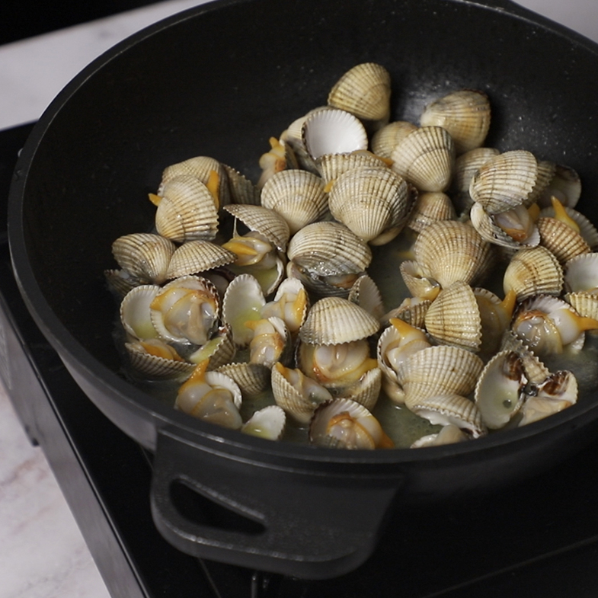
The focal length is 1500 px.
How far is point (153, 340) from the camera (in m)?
0.614
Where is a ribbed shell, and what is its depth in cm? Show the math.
Location: (369, 200)
Endpoints: (329, 204), (407, 196)
Size in the image = sqrt((407 - 329)**2 + (204 - 196)**2) = 78 px
Real size ~ 3.4 cm
Depth = focal length * real size / size in the image = 1500 * 3.4 / 78 = 65.4 cm
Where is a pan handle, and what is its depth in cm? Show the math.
Location: (265, 511)
Endpoints: (151, 491), (378, 531)
Size in the image = sqrt((378 - 151)**2 + (531 - 491)**2) = 230 px
Real size ~ 7.7 cm
Depth = focal length * real size / size in the image = 1500 * 7.7 / 230 = 50.2 cm
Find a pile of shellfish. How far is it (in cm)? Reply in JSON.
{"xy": [369, 279], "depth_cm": 63.0}
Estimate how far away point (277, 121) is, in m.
0.711
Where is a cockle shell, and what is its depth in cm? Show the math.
Location: (439, 372)
Endpoints: (398, 380), (484, 364)
Size in the image = sqrt((484 - 398)**2 + (380 - 364)**2) = 87 px
Real size ~ 3.4 cm
Depth = focal length * real size / size in the image = 1500 * 3.4 / 87 = 58.6 cm
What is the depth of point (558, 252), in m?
0.637
